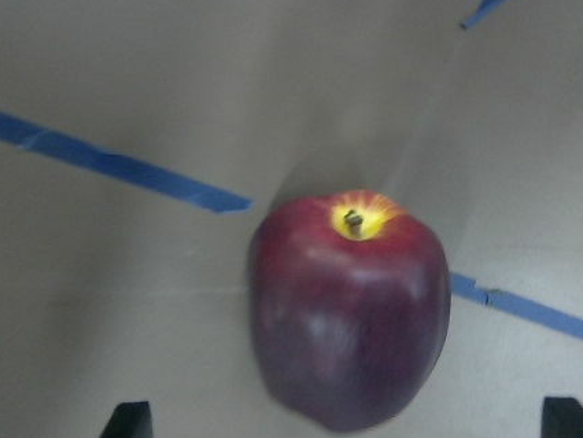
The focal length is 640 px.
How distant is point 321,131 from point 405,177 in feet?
0.158

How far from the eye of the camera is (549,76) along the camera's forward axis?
0.964 ft

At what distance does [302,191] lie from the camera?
0.969 ft

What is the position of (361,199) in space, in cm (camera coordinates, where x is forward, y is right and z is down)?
(28.4, 3.1, -0.9)

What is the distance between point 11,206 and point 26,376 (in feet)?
0.290

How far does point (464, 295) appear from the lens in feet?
1.097

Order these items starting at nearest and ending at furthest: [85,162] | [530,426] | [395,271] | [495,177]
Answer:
[395,271] < [85,162] < [495,177] < [530,426]

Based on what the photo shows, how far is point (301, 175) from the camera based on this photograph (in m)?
0.292

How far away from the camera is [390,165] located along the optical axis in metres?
0.298

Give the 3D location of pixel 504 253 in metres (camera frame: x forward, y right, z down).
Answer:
(0.329, 0.110, 0.018)

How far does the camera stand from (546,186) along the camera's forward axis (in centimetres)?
31.8

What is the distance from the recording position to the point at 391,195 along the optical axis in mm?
305

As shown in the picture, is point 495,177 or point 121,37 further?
point 495,177

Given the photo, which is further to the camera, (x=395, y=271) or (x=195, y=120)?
(x=195, y=120)

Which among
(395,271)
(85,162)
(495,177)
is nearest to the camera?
(395,271)

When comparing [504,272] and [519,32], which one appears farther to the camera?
[504,272]

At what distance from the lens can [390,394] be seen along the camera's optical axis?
0.262m

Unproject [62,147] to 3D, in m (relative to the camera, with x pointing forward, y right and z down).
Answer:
(0.268, -0.097, -0.030)

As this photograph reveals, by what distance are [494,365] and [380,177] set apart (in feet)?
0.445

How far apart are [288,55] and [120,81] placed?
7.1cm

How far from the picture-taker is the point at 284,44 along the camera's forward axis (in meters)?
0.267

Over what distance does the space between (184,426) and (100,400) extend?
0.046 m

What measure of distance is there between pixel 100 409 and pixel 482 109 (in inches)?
9.38
